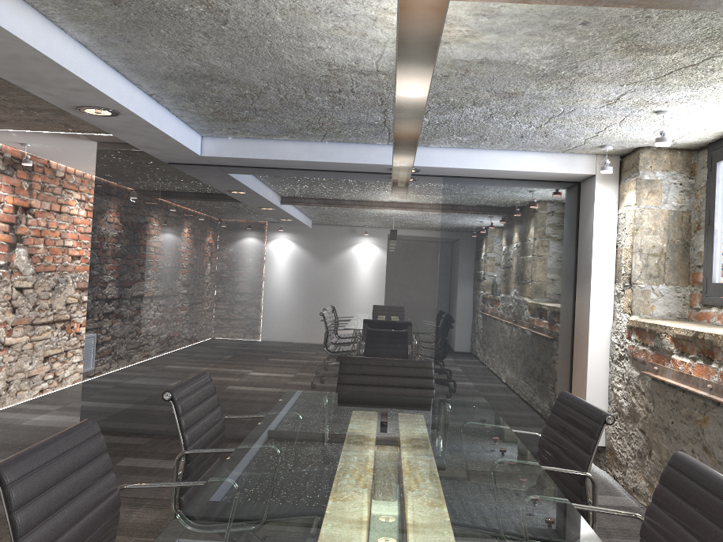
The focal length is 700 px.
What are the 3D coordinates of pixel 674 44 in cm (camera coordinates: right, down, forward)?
(115, -83, 255)

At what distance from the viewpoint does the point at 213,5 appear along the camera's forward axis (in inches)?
95.0

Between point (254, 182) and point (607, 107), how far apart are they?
105 inches

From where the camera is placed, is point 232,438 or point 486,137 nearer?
point 486,137

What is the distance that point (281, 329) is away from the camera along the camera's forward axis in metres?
5.19

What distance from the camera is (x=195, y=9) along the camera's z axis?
96.7 inches

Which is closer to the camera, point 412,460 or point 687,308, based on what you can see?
point 412,460

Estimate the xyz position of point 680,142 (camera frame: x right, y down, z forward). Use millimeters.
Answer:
(1922, -774, 4192)

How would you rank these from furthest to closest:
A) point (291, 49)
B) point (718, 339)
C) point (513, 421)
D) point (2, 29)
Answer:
point (513, 421)
point (718, 339)
point (291, 49)
point (2, 29)

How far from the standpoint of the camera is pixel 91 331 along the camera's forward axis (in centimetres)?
524

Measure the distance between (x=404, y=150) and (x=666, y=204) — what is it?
2.87 m

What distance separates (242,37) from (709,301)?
305 cm

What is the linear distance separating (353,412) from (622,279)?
99.2 inches

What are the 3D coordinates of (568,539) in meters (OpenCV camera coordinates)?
(0.44, 0.57, 1.49)

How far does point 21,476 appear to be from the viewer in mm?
1426

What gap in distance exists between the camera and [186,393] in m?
2.43

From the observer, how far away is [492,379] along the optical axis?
201 inches

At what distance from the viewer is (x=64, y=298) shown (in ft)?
16.0

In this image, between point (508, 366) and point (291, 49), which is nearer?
point (291, 49)

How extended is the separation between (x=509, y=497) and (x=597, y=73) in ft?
6.34

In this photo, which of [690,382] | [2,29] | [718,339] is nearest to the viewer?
[2,29]

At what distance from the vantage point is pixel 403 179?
8.95 ft

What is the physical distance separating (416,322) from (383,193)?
98 cm
